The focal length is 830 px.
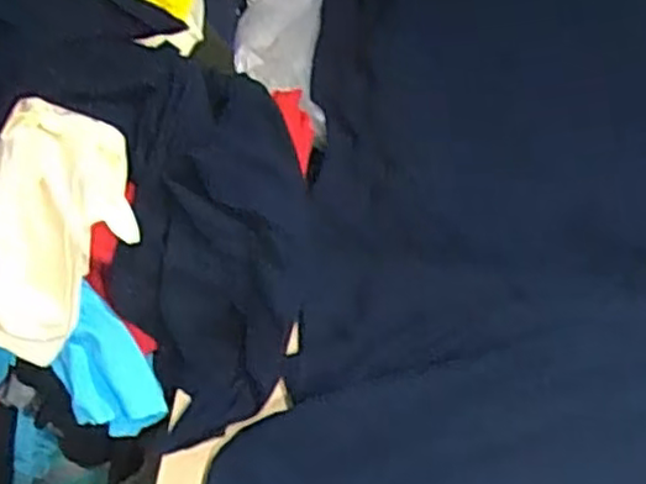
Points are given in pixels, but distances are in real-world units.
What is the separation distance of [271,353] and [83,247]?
0.711 ft

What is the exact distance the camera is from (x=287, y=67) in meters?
1.30

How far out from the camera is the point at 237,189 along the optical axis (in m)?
0.81

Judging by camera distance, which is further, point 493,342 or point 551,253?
point 551,253

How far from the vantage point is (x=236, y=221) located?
2.630 ft

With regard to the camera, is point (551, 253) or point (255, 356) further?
point (551, 253)

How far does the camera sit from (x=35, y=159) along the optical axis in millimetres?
781

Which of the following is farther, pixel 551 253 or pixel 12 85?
pixel 551 253

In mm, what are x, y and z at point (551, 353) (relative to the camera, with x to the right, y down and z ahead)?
(251, 123, 919)

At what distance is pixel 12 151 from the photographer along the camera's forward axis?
2.548 feet

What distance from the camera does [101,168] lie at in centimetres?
80.3

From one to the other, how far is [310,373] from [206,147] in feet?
0.83

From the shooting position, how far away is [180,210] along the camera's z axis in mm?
793

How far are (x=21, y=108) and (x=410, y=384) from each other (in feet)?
1.54

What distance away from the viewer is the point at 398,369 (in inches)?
33.47

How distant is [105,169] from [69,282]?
116 mm

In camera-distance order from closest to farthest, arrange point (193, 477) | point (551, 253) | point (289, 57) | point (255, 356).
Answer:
1. point (193, 477)
2. point (255, 356)
3. point (551, 253)
4. point (289, 57)

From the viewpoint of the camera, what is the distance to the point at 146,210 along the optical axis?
802mm

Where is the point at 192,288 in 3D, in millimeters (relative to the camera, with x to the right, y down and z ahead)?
(-130, 46, 817)

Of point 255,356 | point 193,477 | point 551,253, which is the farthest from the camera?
point 551,253

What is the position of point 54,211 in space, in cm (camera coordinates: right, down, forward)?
(-25.3, -2.9, 77.4)

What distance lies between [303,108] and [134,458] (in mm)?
511

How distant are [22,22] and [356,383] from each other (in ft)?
1.59
